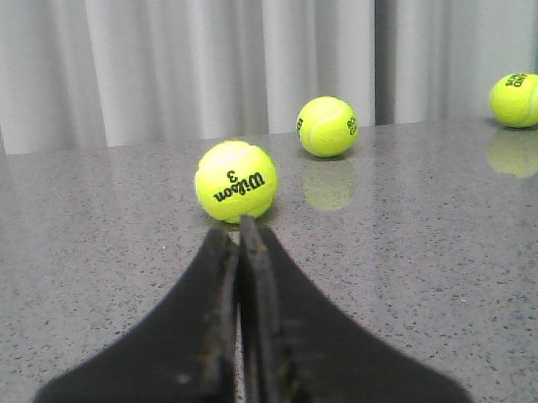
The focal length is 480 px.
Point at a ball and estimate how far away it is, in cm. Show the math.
Pixel: (237, 176)
Endpoints: (195, 181), (277, 181)
Apparent size = 277 - 195 = 82 px
True size ≈ 6.6 cm
Depth = focal length × true size / apparent size = 480 × 6.6 / 82 = 38.6 cm
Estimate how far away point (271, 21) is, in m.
0.64
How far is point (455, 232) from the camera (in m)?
0.35
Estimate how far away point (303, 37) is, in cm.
65.1
